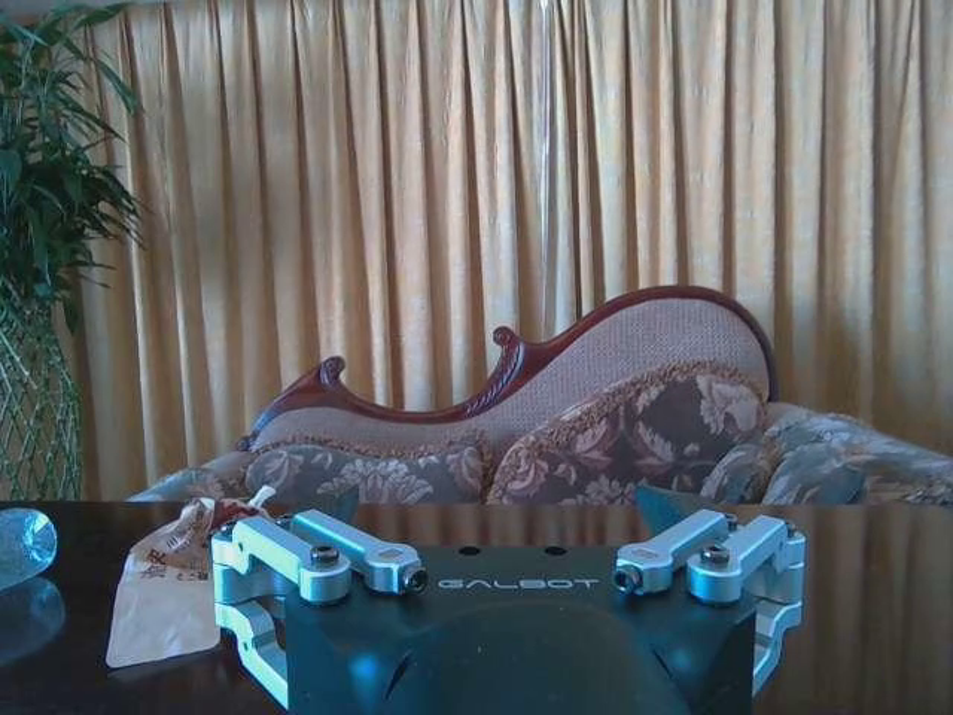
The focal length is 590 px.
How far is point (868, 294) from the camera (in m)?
2.196
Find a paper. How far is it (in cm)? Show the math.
Pixel: (164, 580)
Edges: (154, 660), (204, 498)
Apparent size = √((204 - 154)² + (660 - 498)²) = 170 px
Physical size ≈ 12.8 cm
Depth = focal length × physical size / apparent size = 590 × 12.8 / 170 = 44.4 cm
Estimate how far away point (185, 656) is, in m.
0.387
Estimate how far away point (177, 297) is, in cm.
250.3
